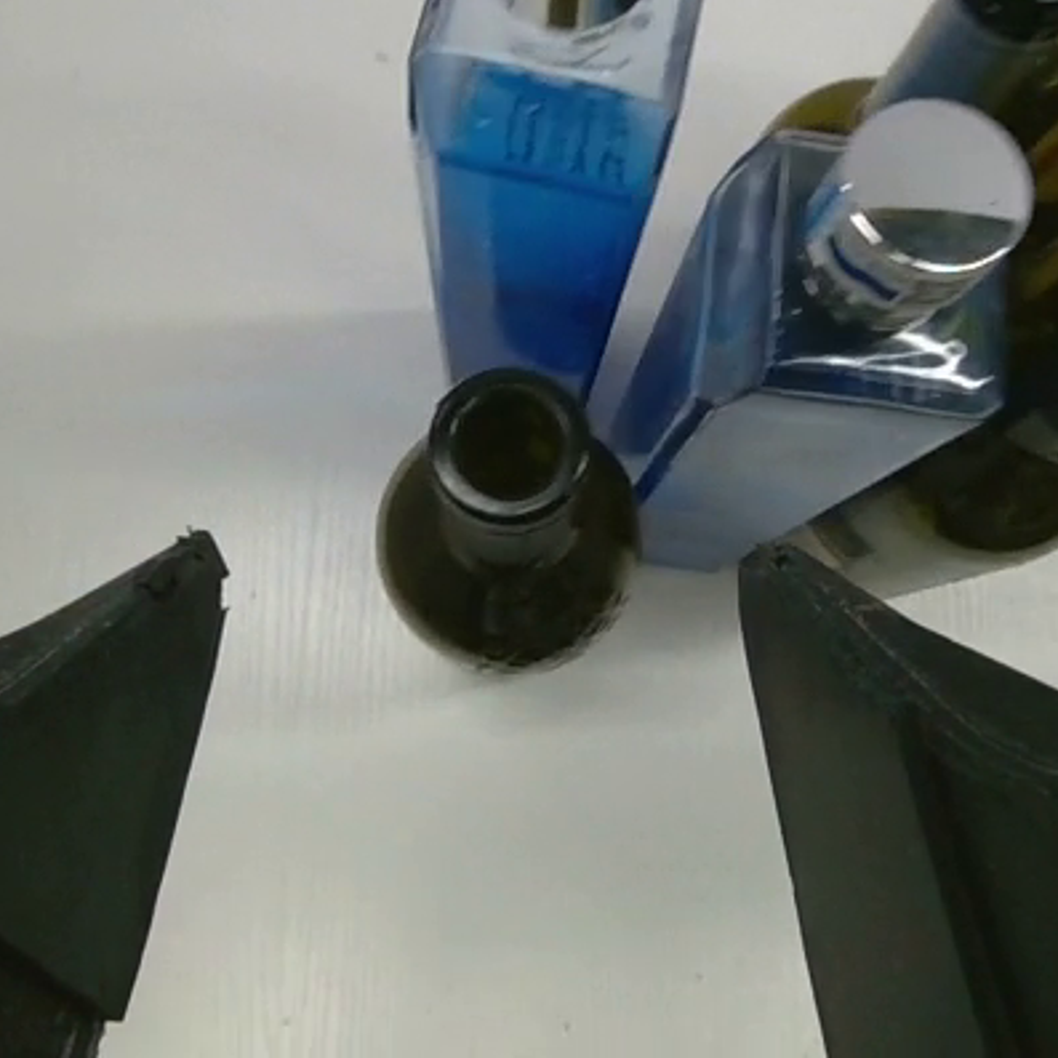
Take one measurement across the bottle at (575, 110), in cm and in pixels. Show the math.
Actual size ≈ 5.9 cm
Opposite edges: (410, 69), (669, 133)
Size in pixels = √((669 - 410)² + (133 - 69)²) = 267 px
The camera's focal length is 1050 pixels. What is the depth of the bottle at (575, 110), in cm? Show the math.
Distance from the camera = focal length × actual size / size in pixels = 1050 × 5.9 / 267 = 23.2 cm
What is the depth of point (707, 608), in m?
0.473
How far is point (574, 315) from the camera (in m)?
0.323
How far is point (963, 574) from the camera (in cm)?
33.0
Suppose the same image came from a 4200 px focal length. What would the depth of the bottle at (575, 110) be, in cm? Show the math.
Distance from the camera = focal length × actual size / size in pixels = 4200 × 5.9 / 267 = 92.8 cm
